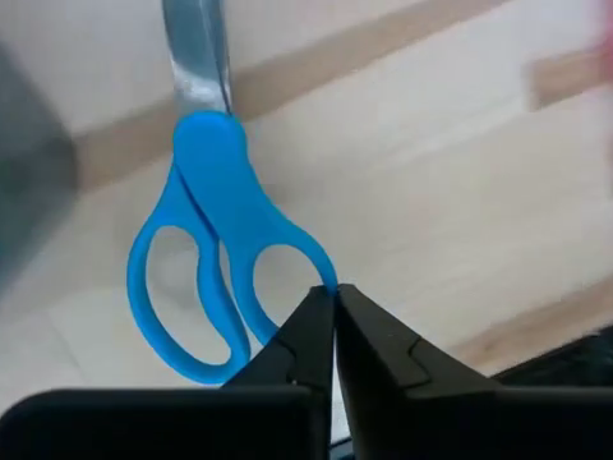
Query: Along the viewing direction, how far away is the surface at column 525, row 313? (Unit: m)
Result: 0.164 meters
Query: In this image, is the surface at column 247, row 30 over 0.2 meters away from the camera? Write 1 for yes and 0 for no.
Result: 0
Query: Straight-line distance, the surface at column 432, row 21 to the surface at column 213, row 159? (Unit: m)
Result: 0.077 meters
